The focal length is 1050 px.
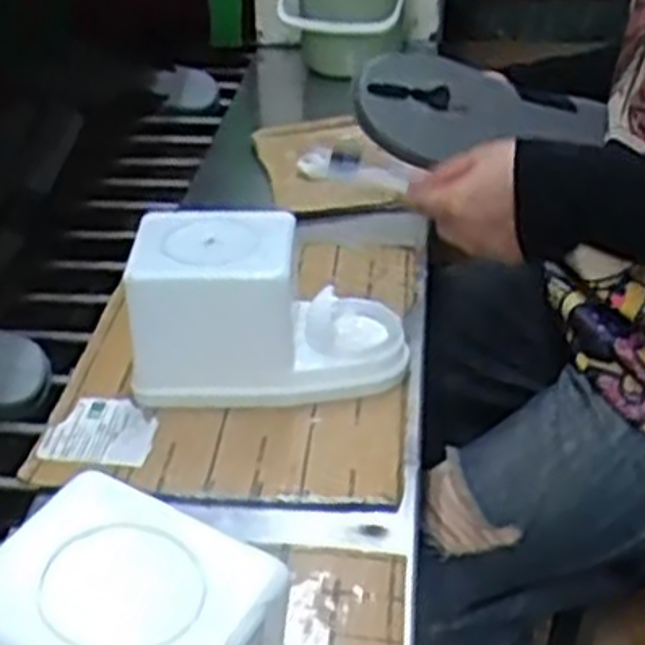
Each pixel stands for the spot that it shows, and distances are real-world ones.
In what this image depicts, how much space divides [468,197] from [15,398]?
0.376 meters

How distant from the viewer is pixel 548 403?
2.995 ft

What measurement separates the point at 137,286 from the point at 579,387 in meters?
0.400

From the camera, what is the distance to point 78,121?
46.33 inches

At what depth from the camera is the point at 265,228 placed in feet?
2.427

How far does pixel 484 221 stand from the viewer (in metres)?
0.687

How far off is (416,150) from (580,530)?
35.5cm

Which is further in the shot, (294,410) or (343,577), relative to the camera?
(294,410)

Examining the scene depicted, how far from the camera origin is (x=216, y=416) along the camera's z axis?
729 millimetres

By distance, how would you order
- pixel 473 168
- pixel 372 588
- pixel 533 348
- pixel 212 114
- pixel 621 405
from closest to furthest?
1. pixel 372 588
2. pixel 473 168
3. pixel 621 405
4. pixel 533 348
5. pixel 212 114

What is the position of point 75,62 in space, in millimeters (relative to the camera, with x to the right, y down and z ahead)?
(-319, -335, 1371)

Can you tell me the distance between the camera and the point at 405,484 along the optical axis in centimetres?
66.3

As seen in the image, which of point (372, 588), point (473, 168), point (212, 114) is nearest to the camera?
point (372, 588)

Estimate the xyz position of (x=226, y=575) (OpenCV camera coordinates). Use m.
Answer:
(-0.039, 0.103, 0.422)

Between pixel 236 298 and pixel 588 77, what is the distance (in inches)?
18.75

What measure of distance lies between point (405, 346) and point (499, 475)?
16.2 centimetres

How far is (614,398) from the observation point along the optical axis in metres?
0.861

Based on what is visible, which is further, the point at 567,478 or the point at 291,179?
the point at 291,179

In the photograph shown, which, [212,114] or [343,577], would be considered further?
[212,114]

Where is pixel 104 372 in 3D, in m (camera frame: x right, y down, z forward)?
(-0.161, 0.037, 0.774)

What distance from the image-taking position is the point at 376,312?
78.2 cm

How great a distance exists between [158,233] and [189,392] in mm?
115

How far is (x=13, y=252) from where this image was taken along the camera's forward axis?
3.258 ft
